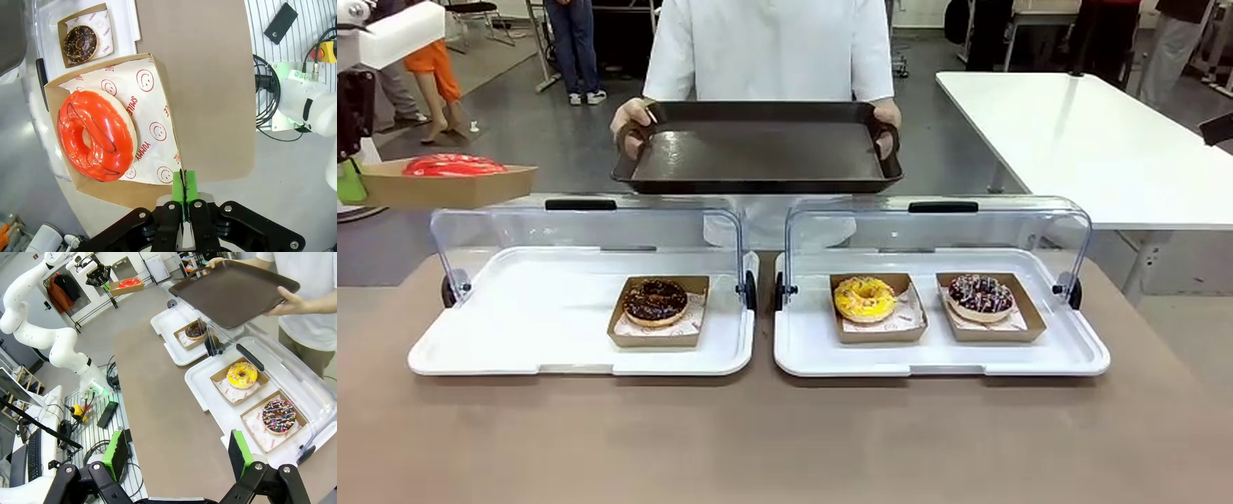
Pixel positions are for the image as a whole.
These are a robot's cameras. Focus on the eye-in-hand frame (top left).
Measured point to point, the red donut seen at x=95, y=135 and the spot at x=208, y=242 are 0.111 metres apart.
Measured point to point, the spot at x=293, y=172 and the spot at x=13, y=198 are 3.605 metres apart.
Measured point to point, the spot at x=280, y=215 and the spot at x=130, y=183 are 1.725 metres apart.
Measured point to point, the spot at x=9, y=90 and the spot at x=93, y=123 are 2.116 metres apart.
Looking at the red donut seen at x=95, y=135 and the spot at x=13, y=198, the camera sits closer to the red donut seen at x=95, y=135.
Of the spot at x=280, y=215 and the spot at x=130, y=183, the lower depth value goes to the spot at x=130, y=183.
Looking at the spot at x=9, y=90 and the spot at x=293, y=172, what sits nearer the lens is the spot at x=293, y=172.
